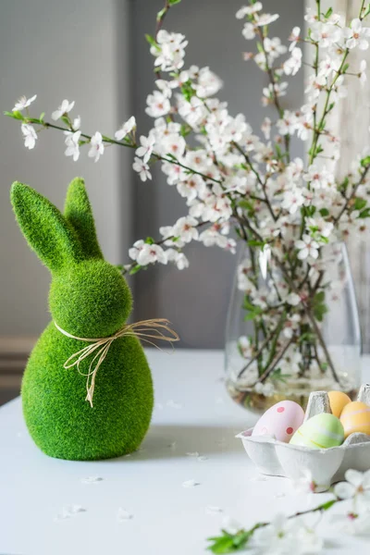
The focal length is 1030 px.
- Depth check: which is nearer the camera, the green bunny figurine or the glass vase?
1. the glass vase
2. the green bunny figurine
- 2. the green bunny figurine
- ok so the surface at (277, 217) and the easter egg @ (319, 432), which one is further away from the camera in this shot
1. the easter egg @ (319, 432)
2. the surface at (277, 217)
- 2. the surface at (277, 217)
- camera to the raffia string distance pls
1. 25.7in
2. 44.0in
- 2. 44.0in
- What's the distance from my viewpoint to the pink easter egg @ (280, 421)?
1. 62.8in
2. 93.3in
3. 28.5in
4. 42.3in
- 4. 42.3in
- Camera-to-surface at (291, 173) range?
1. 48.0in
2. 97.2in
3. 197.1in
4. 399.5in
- 1. 48.0in
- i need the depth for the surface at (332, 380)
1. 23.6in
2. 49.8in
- 2. 49.8in
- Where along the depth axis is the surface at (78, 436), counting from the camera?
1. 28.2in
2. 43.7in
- 2. 43.7in
